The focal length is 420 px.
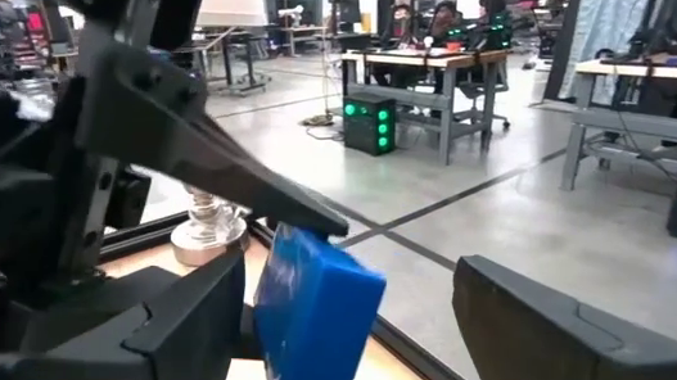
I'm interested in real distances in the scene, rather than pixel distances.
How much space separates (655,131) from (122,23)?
3034 millimetres

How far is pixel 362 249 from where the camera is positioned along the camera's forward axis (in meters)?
2.31

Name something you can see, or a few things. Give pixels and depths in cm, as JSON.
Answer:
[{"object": "blue block", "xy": [312, 317], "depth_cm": 8.5}]

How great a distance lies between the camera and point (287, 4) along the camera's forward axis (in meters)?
6.01

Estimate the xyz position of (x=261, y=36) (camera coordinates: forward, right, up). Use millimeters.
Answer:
(6566, -1228, 2428)

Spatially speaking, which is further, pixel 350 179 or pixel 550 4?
pixel 550 4

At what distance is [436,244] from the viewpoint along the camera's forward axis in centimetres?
235.1

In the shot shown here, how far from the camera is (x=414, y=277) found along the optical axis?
80.99 inches

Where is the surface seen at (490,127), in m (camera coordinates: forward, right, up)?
(3.788, 1.334, 0.551)

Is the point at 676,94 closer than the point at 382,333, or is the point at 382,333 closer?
the point at 382,333

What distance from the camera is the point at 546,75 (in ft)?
19.16

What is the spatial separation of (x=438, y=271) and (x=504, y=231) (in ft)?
1.94

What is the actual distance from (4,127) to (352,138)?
3.88 m

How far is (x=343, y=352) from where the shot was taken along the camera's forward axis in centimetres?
8.7

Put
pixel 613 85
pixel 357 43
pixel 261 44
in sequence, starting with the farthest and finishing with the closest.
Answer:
1. pixel 261 44
2. pixel 357 43
3. pixel 613 85

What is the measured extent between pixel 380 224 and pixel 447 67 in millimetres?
1460

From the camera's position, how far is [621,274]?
204.4cm

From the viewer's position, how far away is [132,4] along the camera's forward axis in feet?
0.40
